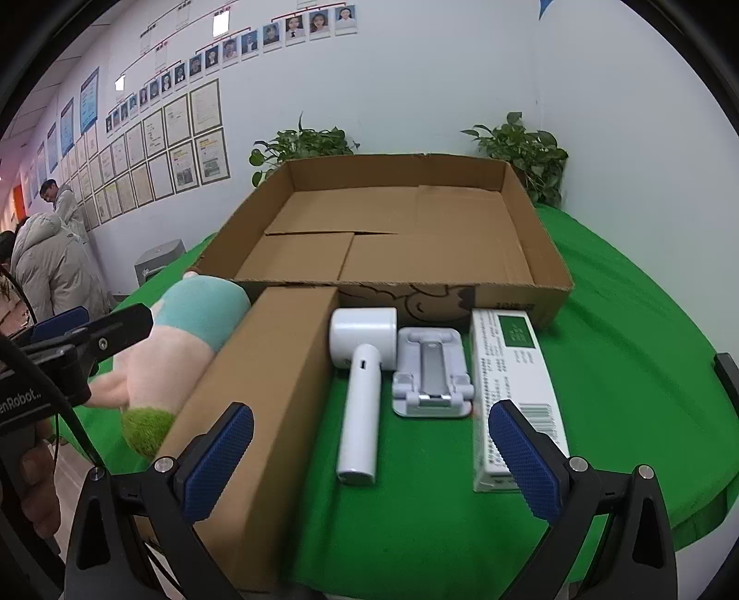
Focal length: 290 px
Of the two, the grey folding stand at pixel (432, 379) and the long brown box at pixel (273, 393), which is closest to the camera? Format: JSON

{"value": "long brown box"}

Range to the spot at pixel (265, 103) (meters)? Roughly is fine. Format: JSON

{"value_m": 1.28}

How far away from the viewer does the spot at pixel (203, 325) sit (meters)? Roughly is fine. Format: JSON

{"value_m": 0.22}

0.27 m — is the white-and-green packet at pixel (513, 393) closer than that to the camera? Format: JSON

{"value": true}

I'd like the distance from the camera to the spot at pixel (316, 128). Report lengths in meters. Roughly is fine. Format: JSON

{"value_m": 1.36}

